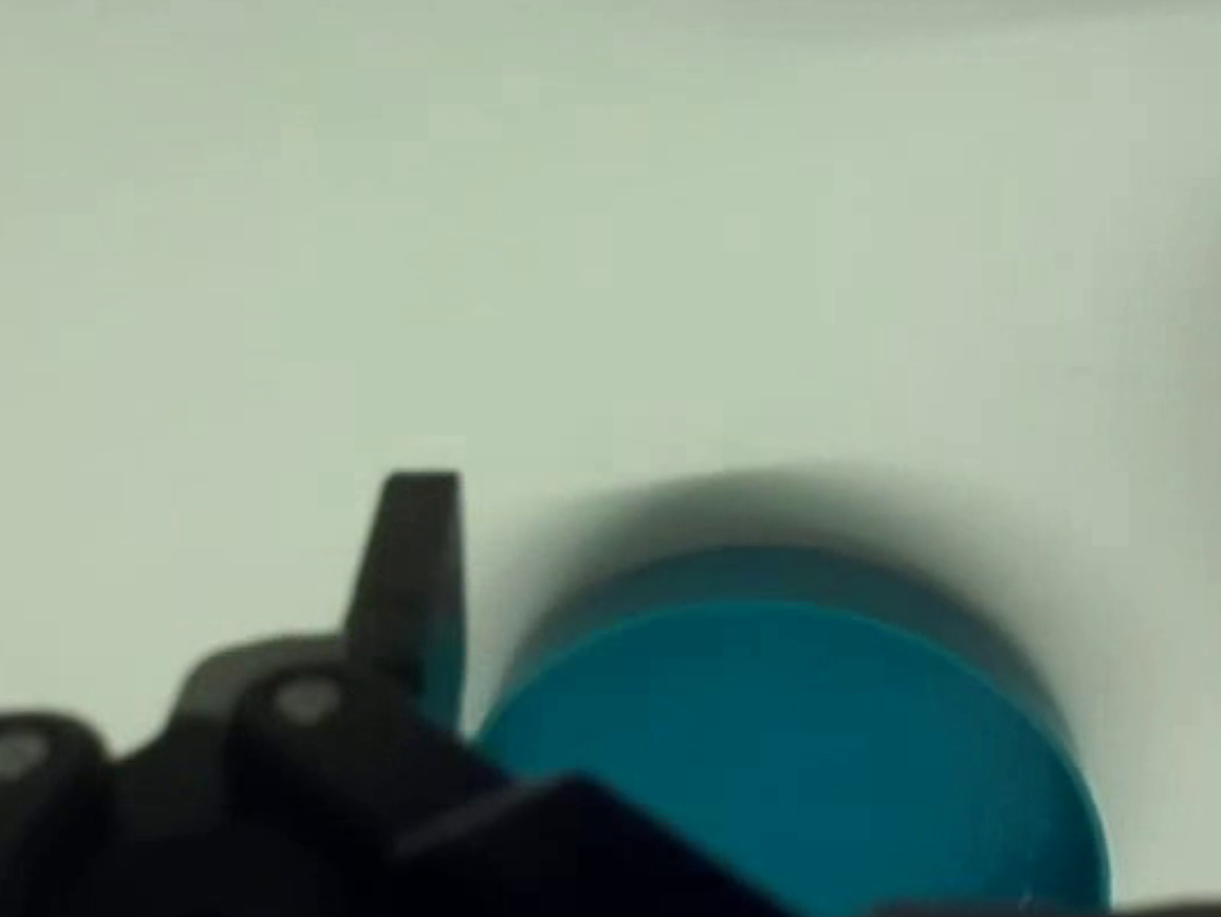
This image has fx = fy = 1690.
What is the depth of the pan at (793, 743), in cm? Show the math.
Real span ≈ 10.2 cm
Edges: (568, 602), (1108, 870)
Span in the image = √((1108 − 568)² + (870 − 602)²) = 603 px
Distance from the camera = focal length × real span / span in the image = 1690 × 10.2 / 603 = 28.6 cm
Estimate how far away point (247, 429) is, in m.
0.306
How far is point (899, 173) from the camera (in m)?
0.271
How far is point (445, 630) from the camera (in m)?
0.139
